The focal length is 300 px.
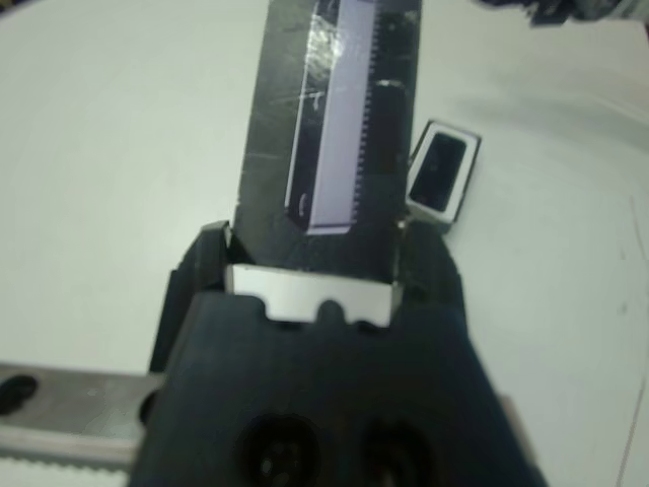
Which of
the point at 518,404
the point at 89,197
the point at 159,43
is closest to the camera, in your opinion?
the point at 518,404

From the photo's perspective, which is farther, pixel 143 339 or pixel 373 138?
pixel 143 339

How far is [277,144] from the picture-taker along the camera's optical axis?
0.114 metres

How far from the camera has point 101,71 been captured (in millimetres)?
383

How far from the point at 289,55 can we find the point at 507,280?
238 millimetres

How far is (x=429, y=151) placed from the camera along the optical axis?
0.926 feet

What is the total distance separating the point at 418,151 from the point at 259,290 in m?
0.197

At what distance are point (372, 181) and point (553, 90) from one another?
0.425 m

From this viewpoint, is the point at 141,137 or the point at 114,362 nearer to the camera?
the point at 114,362

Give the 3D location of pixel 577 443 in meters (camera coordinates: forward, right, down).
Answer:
(0.189, 0.178, 0.131)

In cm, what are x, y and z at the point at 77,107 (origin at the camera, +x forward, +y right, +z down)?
(35.0, -27.1, -16.3)

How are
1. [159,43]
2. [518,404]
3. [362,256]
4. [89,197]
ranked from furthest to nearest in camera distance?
[159,43] → [89,197] → [518,404] → [362,256]

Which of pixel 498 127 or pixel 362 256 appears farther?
pixel 498 127

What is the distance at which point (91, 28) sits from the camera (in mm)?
432

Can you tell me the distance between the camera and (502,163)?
0.308 meters

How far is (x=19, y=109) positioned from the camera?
34.8 cm

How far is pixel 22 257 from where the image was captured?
0.253m

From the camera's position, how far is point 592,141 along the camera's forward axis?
0.329 metres

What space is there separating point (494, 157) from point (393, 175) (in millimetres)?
269

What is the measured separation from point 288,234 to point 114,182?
0.273 metres

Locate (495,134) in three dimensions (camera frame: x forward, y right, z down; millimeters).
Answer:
(330, 209, -122)

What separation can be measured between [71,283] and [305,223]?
0.238m

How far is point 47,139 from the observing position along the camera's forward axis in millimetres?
324
